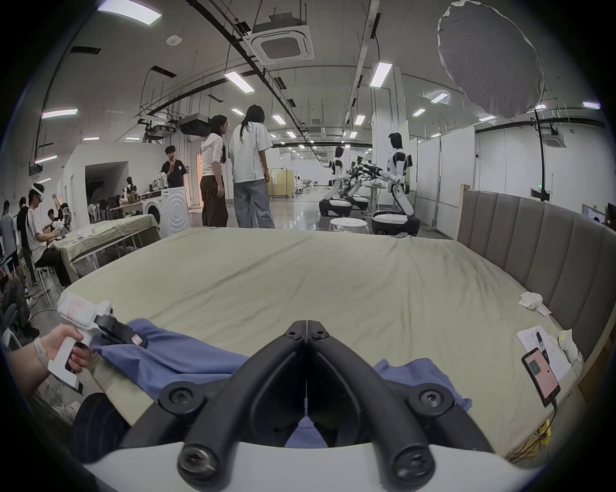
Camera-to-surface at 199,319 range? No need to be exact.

0.4m

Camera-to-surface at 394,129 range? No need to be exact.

4.6m

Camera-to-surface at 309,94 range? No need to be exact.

5.8m

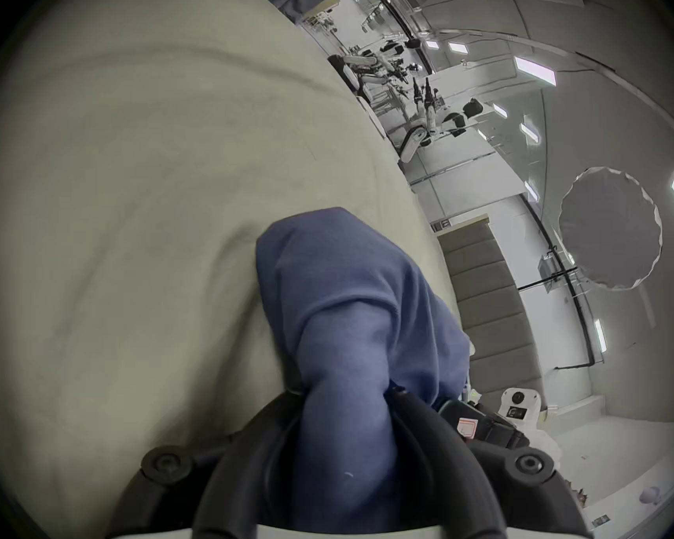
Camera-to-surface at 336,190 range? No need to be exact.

0.2m

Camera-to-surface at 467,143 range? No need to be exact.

3.0m

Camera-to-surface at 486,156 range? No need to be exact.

2.7m

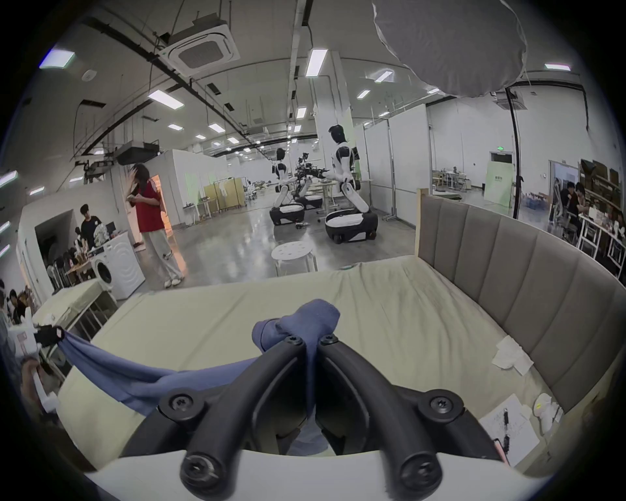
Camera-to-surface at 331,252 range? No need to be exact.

2.2m

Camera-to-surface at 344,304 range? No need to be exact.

0.7m

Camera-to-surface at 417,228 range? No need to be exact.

0.9m

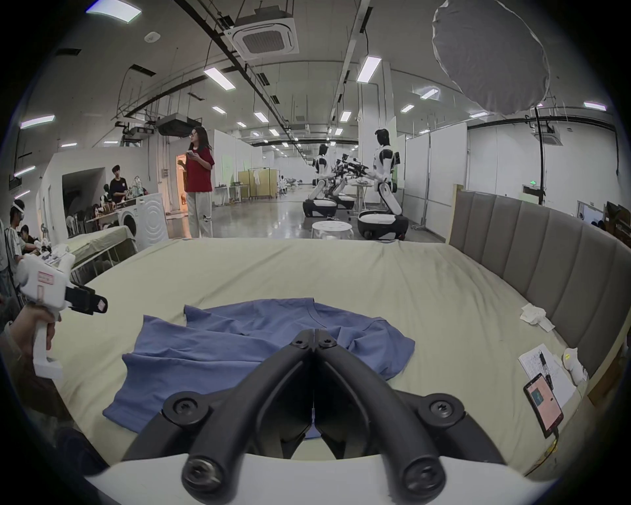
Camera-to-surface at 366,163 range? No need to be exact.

5.2m

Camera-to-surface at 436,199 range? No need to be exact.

2.6m

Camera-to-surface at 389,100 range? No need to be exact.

4.3m

